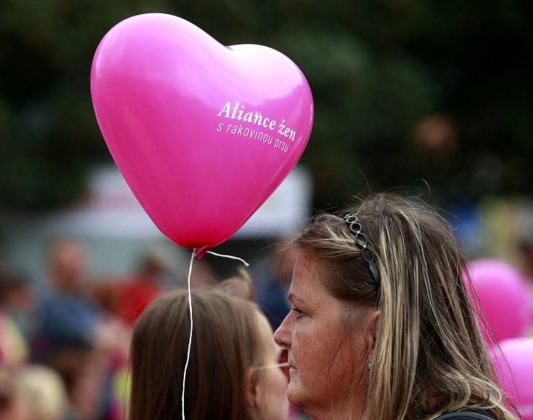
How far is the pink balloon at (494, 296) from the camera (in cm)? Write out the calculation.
Endpoints: (490, 259), (511, 338)
True size ≈ 34.1 cm
Apparent size = √((511 − 490)² + (338 − 259)²) = 82 px
Focal length ≈ 1710 px
Distance from the camera = focal length × true size / apparent size = 1710 × 34.1 / 82 = 711.1 cm
